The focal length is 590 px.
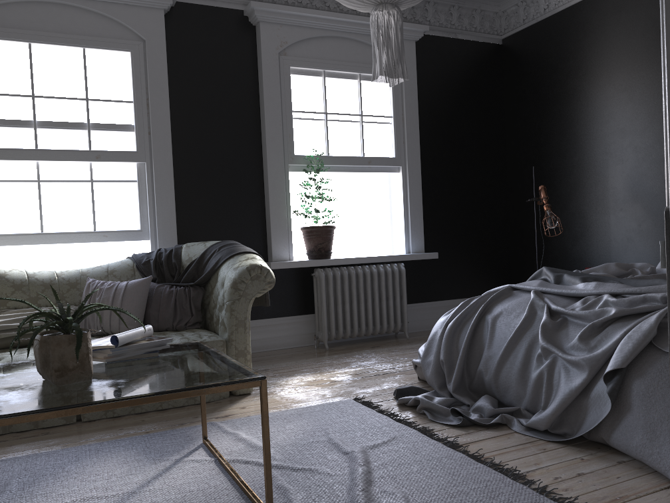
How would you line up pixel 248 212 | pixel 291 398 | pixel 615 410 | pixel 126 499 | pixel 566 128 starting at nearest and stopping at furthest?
pixel 126 499, pixel 615 410, pixel 291 398, pixel 248 212, pixel 566 128

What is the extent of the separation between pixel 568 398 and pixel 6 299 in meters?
2.58

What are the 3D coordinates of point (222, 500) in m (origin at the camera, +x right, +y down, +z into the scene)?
(-0.47, 1.04, 2.45)

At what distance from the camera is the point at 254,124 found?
6.04 meters

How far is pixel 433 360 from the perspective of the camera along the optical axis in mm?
3864

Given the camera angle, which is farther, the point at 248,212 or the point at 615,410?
the point at 248,212

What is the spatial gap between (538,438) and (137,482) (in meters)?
1.99

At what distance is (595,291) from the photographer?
3.40 m

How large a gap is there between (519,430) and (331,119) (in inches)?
161

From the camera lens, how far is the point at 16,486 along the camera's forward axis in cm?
271

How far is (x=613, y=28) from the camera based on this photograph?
6.00m

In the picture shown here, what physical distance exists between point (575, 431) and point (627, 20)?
4624 millimetres

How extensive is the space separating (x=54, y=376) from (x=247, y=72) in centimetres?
443

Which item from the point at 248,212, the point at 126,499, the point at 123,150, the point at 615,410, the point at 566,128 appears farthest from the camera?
the point at 566,128

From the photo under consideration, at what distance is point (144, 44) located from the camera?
550 centimetres

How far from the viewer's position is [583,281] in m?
3.74

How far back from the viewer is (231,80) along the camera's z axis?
5.94 m

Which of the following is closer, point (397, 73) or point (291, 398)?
point (397, 73)

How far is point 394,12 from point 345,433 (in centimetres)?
222

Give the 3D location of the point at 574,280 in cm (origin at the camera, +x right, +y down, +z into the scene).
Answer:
(156, 19, 384)

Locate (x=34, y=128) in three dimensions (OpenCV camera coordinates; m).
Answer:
(-2.58, -1.06, 5.09)

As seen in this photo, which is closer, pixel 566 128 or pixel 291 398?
pixel 291 398

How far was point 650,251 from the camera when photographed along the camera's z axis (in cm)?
573
